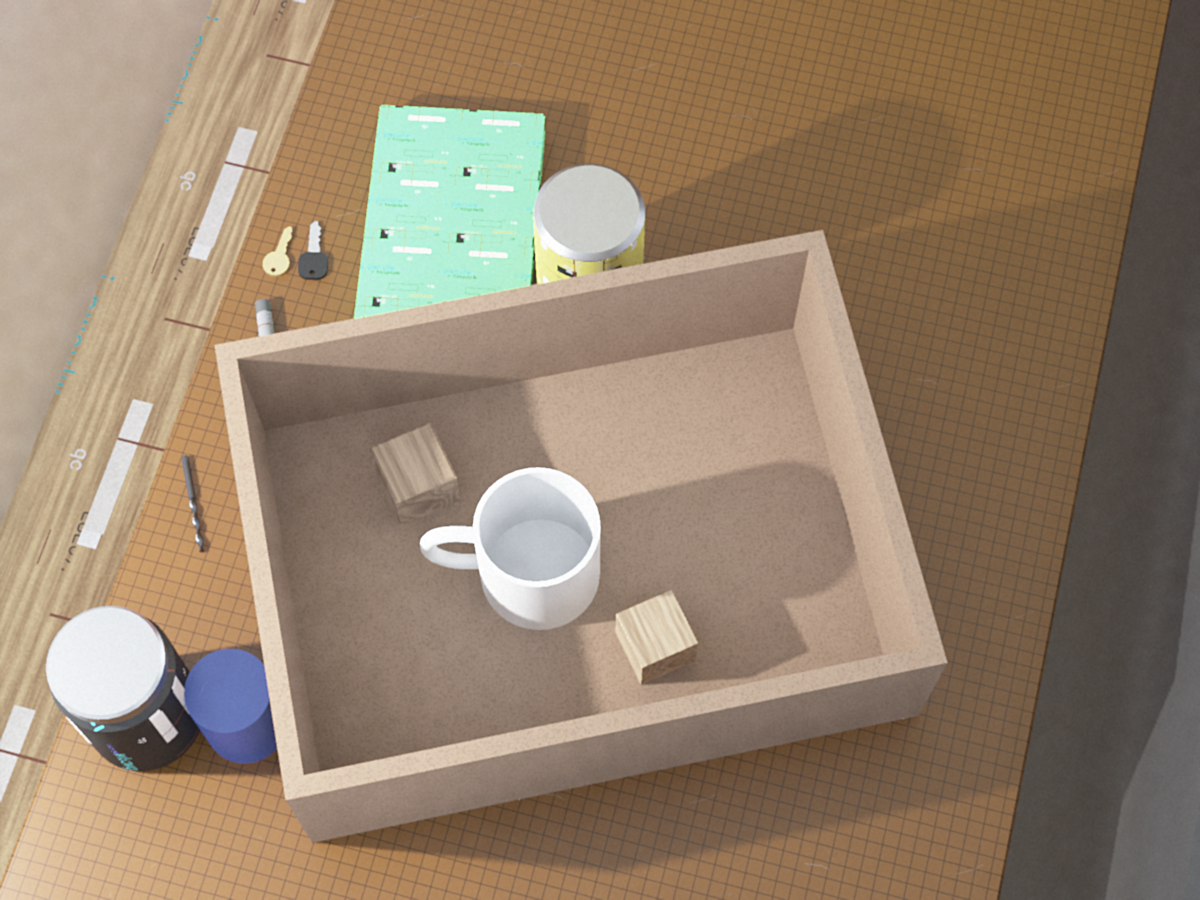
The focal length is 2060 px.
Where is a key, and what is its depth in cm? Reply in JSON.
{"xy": [279, 257], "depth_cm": 146.9}
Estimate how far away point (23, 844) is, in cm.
131.2
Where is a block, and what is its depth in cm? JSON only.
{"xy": [415, 474], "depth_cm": 135.9}
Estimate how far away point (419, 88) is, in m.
1.53
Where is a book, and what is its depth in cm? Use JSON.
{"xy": [449, 206], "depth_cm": 146.6}
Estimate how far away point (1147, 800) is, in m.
1.28
